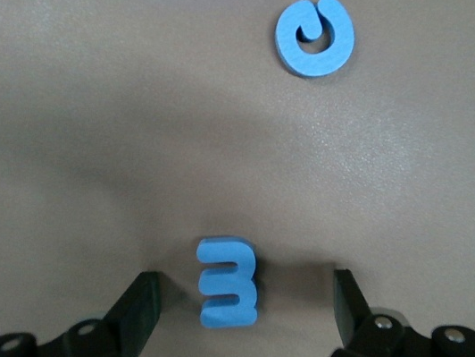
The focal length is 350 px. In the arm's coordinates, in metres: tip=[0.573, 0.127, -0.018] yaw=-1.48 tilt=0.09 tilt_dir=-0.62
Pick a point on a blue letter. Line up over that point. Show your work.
Blue letter: pixel (227, 295)
Spot straight below the gripper: (246, 280)
Error right in the image ≈ -0.008 m
Error up in the image ≈ 0.000 m
Image right, in the arm's axes = (cos(yaw), sin(yaw)) = (cos(-1.48), sin(-1.48)) = (0.091, -0.996)
Image up, in the arm's axes = (-sin(yaw), cos(yaw)) = (0.996, 0.091)
Move = error right × image right + error up × image up = -0.008 × (0.091, -0.996) + 0.000 × (0.996, 0.091) = (-0.001, 0.008) m
Goal = tip + move = (0.573, 0.127) + (-0.001, 0.008) = (0.572, 0.135) m
Distance to move = √((-0.001)² + 0.008²) = 0.008 m
Lined up already (within 0.02 m)? 0.008 < 0.02, so yes
